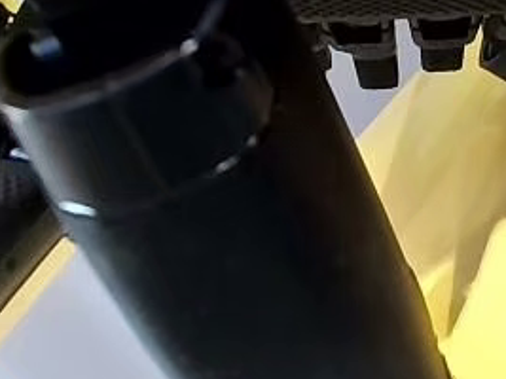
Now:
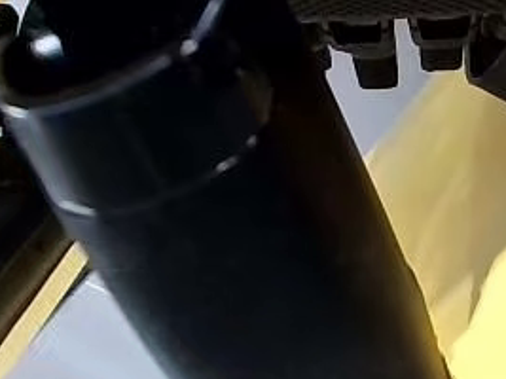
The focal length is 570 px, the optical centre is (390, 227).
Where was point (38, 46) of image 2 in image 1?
on the gripper
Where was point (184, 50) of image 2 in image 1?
on the gripper
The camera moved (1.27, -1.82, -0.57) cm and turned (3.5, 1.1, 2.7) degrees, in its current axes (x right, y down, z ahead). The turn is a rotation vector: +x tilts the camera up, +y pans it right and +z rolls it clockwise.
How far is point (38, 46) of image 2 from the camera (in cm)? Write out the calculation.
Same point in image 1: it moves with the camera, so can't triangulate
Estimated depth ≈ 5.3 cm
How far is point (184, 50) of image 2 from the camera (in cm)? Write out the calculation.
Same point in image 1: it moves with the camera, so can't triangulate
Estimated depth ≈ 4.8 cm
